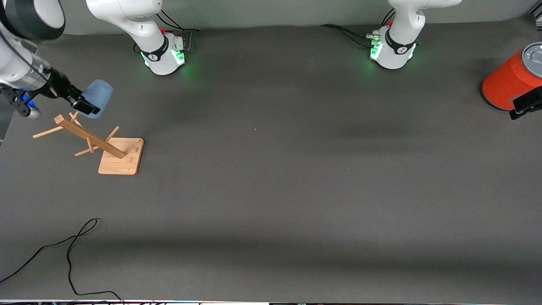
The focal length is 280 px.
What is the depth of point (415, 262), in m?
0.949
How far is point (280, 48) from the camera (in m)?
1.280
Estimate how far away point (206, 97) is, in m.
1.217
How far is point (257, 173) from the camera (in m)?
1.088
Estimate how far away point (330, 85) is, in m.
1.208
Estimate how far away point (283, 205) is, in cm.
103.9
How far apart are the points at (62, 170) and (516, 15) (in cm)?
212.3
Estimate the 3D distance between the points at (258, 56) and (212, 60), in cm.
21.7
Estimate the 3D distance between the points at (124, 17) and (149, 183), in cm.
60.7
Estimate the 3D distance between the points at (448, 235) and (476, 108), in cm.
55.1
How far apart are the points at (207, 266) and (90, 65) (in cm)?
108.6
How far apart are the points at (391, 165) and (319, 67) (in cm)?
52.7
